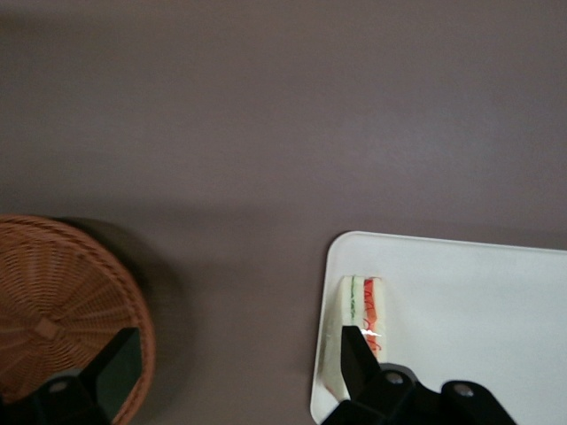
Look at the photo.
Measure the sideways offset of the sandwich @ column 359, row 310 from the jaws.
=> right: 0.100 m
Forward gap along the tool axis between gripper tips and the sandwich @ column 359, row 310?
=> about 0.230 m
